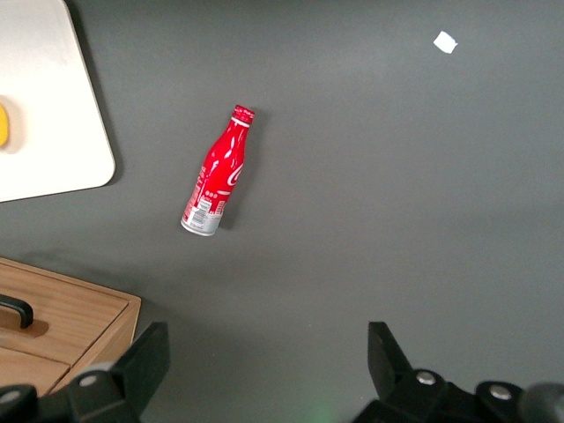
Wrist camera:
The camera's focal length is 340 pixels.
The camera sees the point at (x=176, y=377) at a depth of 61.2 cm.
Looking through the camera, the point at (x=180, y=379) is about 61.3 cm away.
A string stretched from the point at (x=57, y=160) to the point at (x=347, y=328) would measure 52.8 cm.
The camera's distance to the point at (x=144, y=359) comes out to 11.7 cm.
